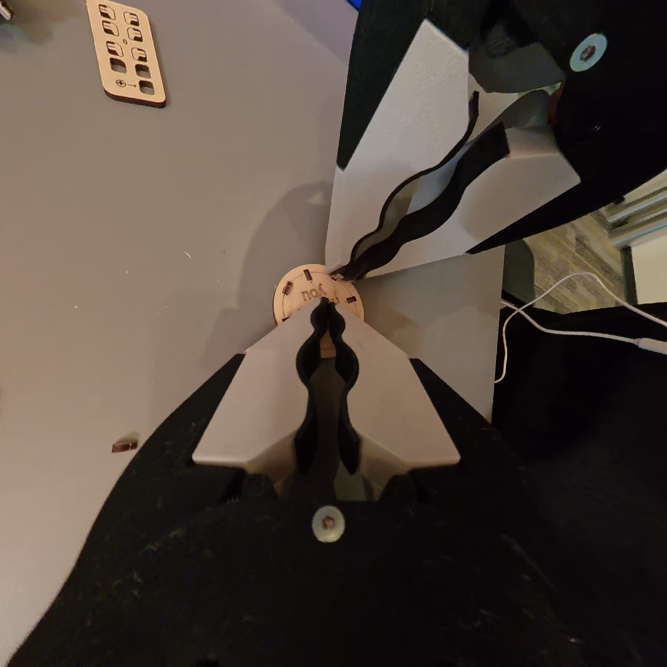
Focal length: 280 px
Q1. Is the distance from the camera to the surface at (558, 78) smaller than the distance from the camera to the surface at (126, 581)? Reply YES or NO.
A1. NO

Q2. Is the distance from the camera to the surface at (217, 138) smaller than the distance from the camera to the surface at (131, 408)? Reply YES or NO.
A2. NO

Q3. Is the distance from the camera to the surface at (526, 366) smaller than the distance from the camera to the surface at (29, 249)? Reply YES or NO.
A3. NO

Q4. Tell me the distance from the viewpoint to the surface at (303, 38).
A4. 0.196 metres

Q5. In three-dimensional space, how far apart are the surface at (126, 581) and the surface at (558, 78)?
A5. 0.152 metres

